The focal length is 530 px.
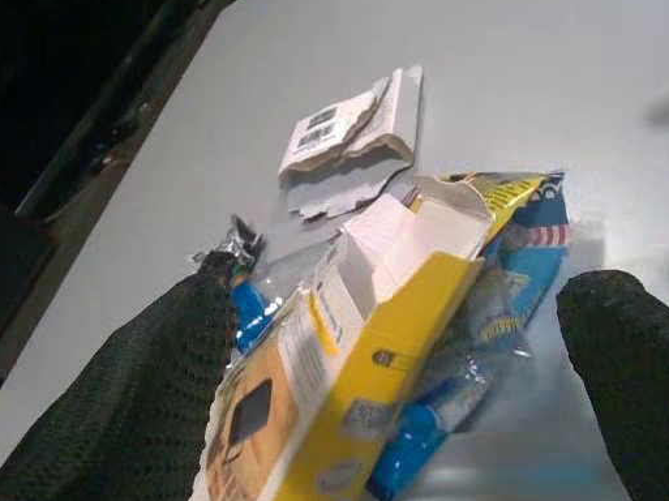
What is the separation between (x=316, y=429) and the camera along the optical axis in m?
0.136

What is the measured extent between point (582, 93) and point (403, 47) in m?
0.174

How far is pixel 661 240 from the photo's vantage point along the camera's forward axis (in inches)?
7.27

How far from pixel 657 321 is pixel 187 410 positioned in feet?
0.225

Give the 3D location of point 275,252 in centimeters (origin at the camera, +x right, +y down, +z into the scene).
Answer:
(-3.9, 0.2, 35.2)

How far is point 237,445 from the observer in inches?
6.43

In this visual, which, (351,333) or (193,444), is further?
(351,333)

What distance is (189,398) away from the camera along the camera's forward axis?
80mm

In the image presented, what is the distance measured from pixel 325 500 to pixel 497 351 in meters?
0.069

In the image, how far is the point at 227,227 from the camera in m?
0.414

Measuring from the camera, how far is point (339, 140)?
1.081 ft

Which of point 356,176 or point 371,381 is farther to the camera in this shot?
point 356,176

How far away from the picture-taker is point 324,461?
0.462 ft

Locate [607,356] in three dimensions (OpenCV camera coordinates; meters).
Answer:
(0.042, 0.017, 0.080)

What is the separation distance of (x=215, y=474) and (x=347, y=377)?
2.75 inches

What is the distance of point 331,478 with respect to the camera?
14.5 centimetres

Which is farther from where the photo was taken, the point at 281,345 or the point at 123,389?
the point at 281,345

